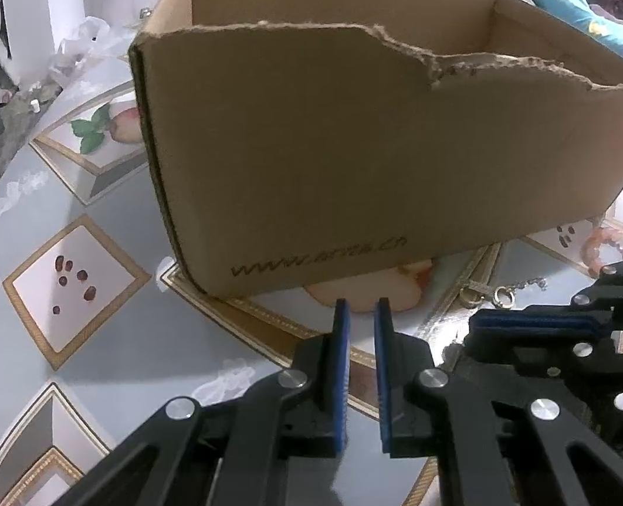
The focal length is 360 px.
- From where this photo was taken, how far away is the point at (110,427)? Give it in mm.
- 114mm.
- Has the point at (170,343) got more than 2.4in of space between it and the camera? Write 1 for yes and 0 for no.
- 1
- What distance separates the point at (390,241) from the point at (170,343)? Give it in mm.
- 105mm.
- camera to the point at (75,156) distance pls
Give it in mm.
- 209mm.
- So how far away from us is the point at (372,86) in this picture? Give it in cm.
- 8.9cm.
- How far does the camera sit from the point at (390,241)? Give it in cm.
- 15.4cm.
